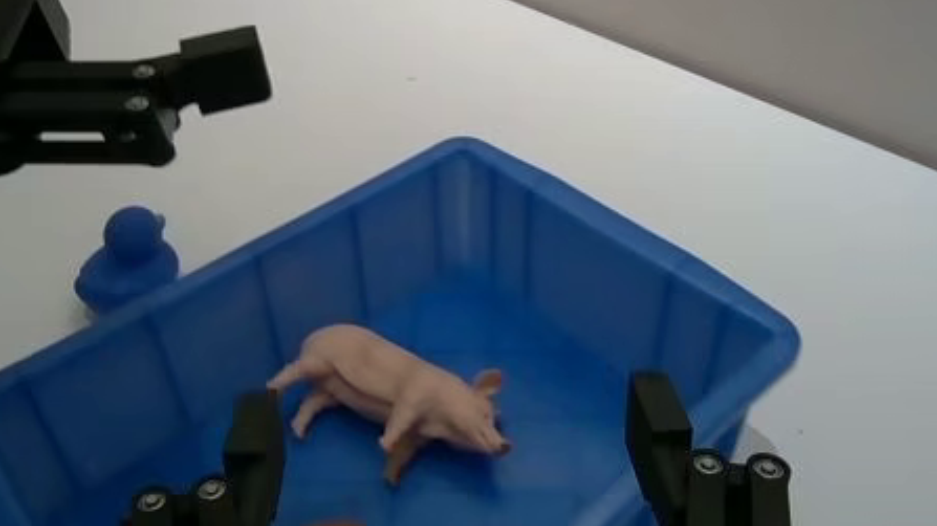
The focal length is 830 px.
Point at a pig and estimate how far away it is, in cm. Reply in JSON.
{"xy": [422, 403], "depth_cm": 31.6}
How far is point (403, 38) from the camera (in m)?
0.62
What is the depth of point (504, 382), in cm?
35.6
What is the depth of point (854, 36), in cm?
47.9
